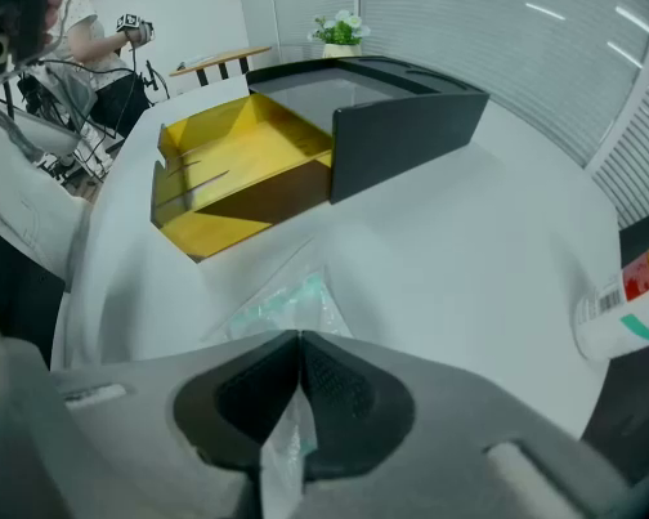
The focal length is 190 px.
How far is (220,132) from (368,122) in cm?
22.0

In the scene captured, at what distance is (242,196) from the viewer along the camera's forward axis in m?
0.11

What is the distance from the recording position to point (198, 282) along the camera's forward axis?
0.13m

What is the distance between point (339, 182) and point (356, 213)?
0.03 metres

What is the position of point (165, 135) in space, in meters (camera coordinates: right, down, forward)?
(-0.190, -0.146, 0.159)

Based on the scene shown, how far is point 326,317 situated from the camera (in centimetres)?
12.2

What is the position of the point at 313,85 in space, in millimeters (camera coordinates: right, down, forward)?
(-8, -201, 173)

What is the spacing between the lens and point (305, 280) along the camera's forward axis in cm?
13.5

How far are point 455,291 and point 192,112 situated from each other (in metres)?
0.54

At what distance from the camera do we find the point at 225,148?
205mm

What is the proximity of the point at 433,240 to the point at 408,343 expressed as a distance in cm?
8.5

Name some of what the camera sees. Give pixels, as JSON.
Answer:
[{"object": "small clear plastic packet", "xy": [282, 304]}]

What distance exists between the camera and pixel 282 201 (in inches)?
5.48

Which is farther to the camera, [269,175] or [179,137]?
[179,137]

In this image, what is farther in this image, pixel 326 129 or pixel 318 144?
pixel 318 144

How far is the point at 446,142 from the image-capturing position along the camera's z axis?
0.19 meters

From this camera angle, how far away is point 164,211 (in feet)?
0.35

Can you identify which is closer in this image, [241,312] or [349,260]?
[241,312]
